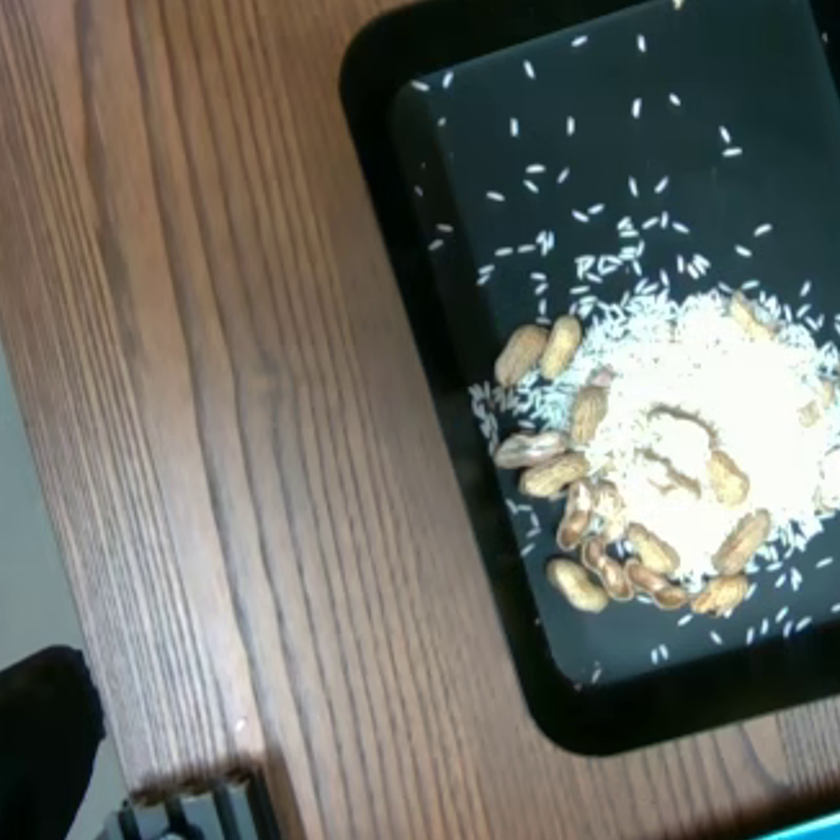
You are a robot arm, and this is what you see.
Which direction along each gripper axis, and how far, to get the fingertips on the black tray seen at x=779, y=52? right: 0.108 m, then up: 0.051 m, then forward: 0.272 m
